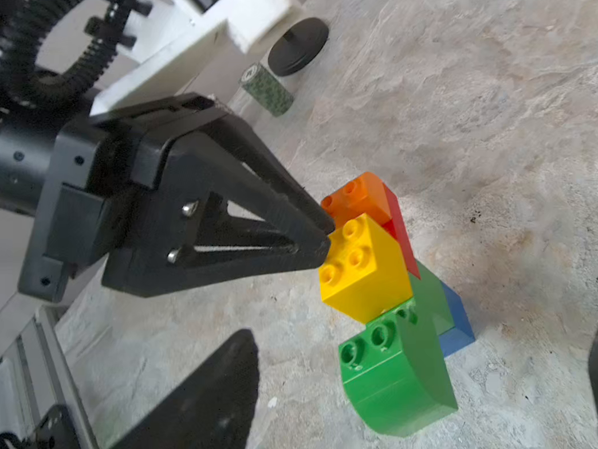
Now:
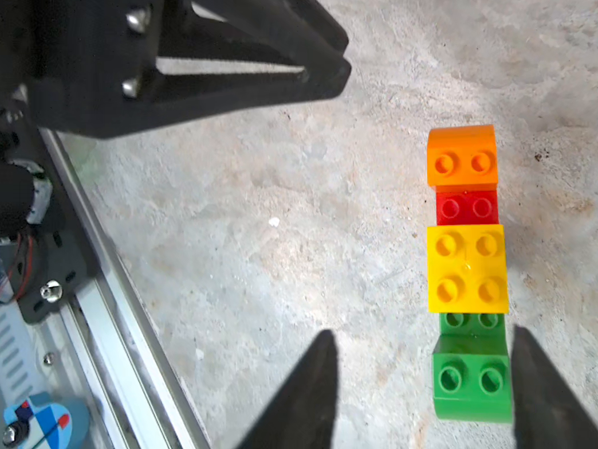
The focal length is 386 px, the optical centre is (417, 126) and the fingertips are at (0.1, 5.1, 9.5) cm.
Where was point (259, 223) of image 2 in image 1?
[259, 412]
